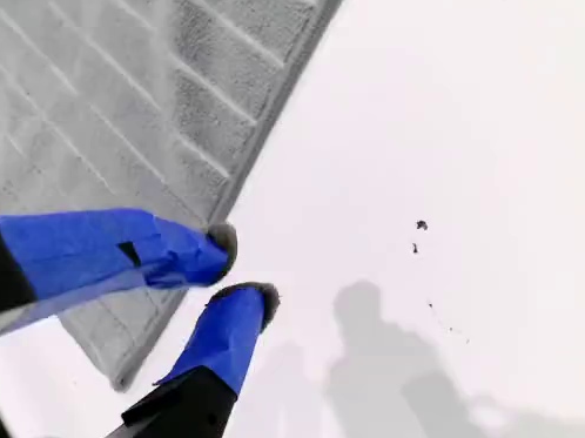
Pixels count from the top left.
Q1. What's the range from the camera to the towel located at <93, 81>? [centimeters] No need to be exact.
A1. From the viewpoint of this photo, the towel located at <93, 81> is 30 centimeters away.

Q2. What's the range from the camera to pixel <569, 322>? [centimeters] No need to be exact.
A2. From the viewpoint of this photo, pixel <569, 322> is 16 centimeters away.

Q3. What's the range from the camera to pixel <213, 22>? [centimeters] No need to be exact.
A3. From the viewpoint of this photo, pixel <213, 22> is 25 centimeters away.

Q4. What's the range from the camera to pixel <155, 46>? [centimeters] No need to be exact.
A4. From the viewpoint of this photo, pixel <155, 46> is 27 centimeters away.

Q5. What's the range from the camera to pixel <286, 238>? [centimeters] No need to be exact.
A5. From the viewpoint of this photo, pixel <286, 238> is 22 centimeters away.

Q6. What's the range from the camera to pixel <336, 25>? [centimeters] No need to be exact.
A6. From the viewpoint of this photo, pixel <336, 25> is 21 centimeters away.

